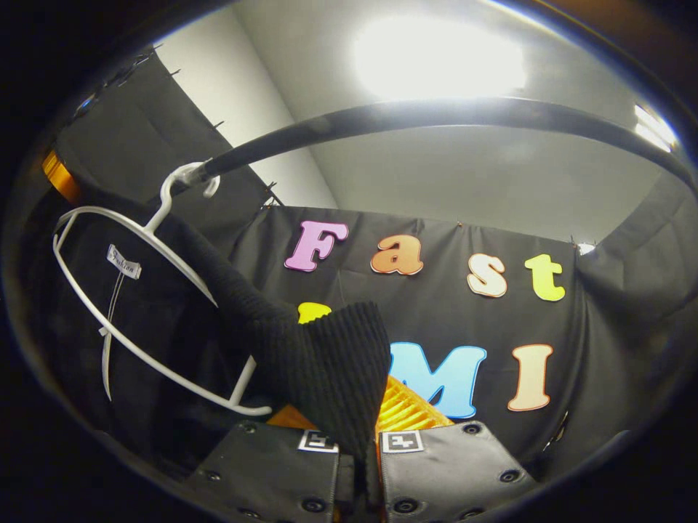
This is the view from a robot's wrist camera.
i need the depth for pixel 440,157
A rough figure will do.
1.71 m

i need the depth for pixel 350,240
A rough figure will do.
1.25 m

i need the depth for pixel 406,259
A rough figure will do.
1.09 m

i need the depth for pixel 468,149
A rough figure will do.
1.49 m

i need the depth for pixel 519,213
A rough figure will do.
1.87 m

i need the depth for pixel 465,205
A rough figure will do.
2.15 m

